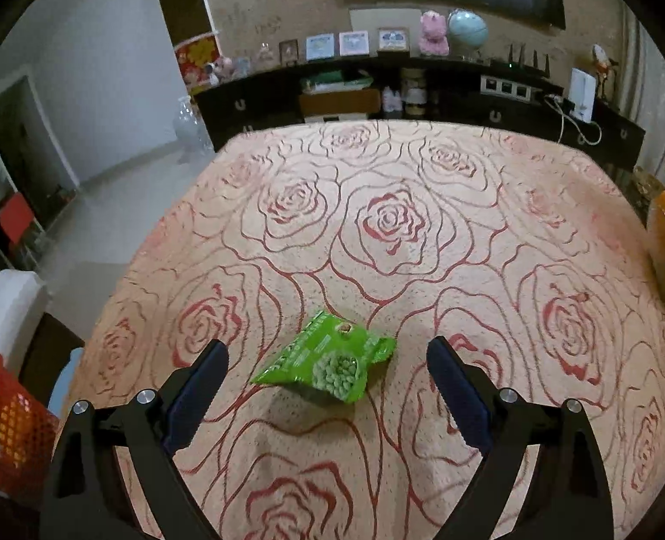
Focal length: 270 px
Query: Please tell me the depth of the rose-patterned tablecloth located at column 386, row 220 as seen from the camera. A rough figure will do. Answer in a sentence.
Result: Relative to the camera, the rose-patterned tablecloth located at column 386, row 220 sits at a depth of 8 in.
Query: What's the camera depth reading for the green snack wrapper located at column 330, row 367? A rough figure will do. Answer in a sentence.
Result: The depth of the green snack wrapper located at column 330, row 367 is 5 in.
Query: I want to know how far the spot at column 453, row 220 is from the green snack wrapper located at column 330, row 367. A rough figure will do. Answer in a sentence.
Result: The distance of the spot at column 453, row 220 from the green snack wrapper located at column 330, row 367 is about 6 in.
Query: Would you say the spot at column 453, row 220 lies more than 20 in from where the camera is?
Result: no
